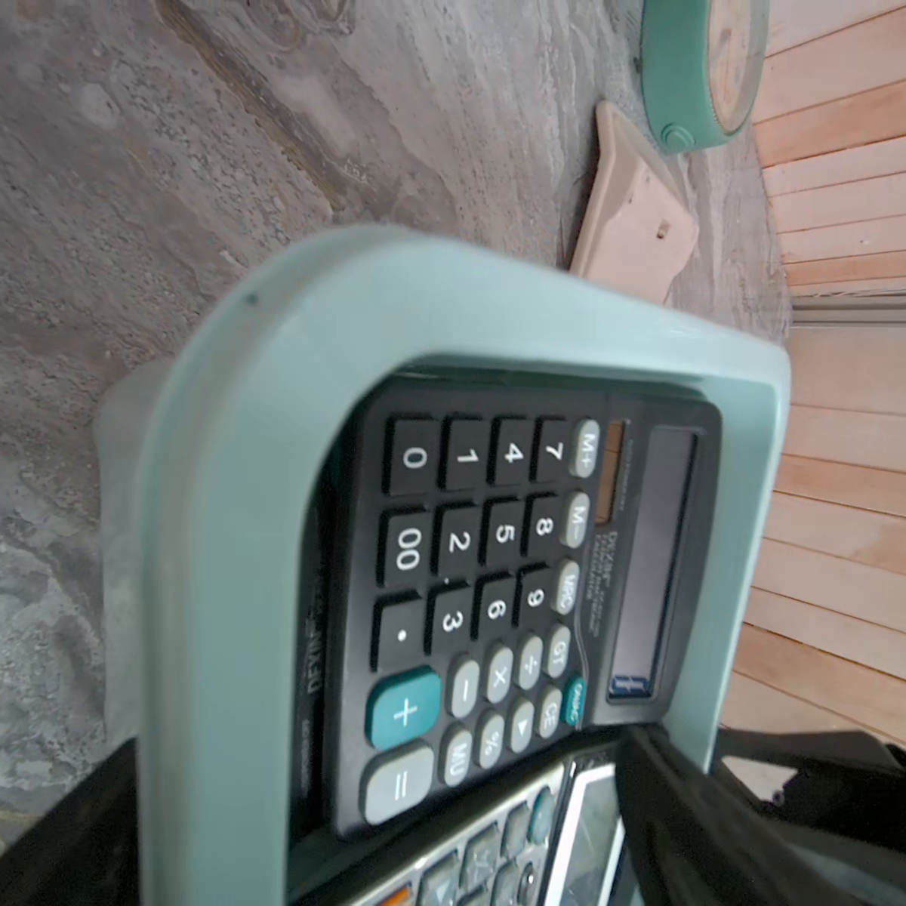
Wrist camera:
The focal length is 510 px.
Does reaching the black calculator at (x=507, y=552) with the camera take a longer move than reaching the clock at (x=704, y=39)?
no
Swiping on a touchscreen showing this image from the clock at (x=704, y=39) straight over to the black calculator at (x=507, y=552), would the swipe go left or right?
left
Lowering the maximum range of a depth filter until one of the clock at (x=704, y=39) or the black calculator at (x=507, y=552) is dropped, which goes first?
the clock
Is the x-value of the clock at (x=704, y=39) larger than that of the black calculator at (x=507, y=552) in the image?
yes
